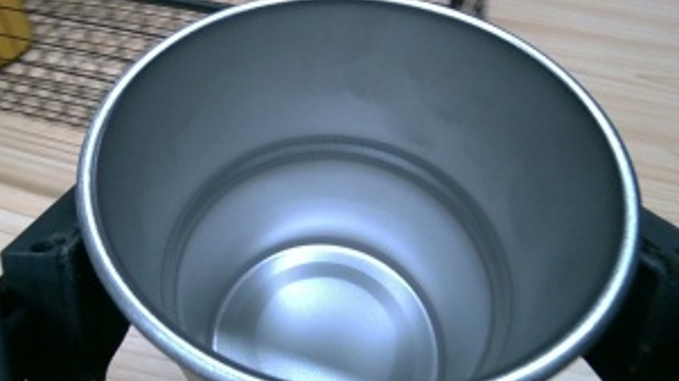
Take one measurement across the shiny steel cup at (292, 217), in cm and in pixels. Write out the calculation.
True size ≈ 7.0 cm
Edges: (80, 217), (637, 217)
Size in pixels = 637 − 80 = 557 px
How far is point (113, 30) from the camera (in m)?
0.292
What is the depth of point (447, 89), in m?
0.092
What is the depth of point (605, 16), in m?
0.314
